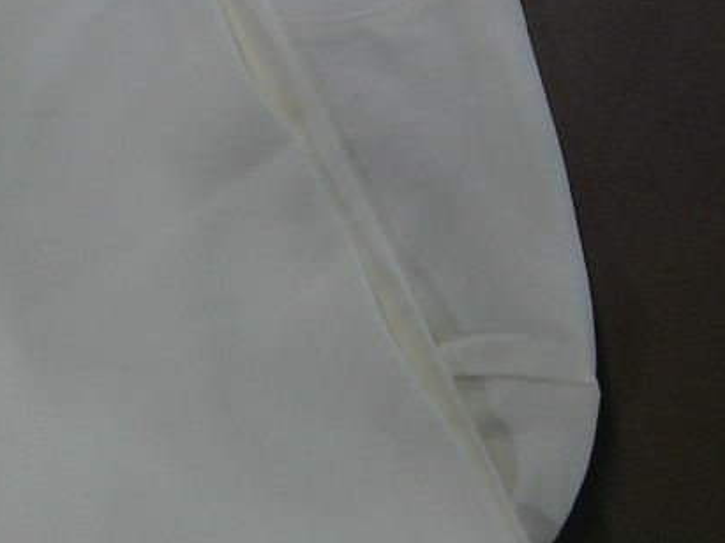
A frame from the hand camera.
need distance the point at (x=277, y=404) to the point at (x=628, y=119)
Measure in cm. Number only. 12.1
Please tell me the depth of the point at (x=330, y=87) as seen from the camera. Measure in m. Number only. 0.226
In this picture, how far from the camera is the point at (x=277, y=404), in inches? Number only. 9.0
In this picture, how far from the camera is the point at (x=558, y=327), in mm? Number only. 202
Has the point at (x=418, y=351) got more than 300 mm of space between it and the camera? No
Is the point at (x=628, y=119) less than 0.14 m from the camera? No
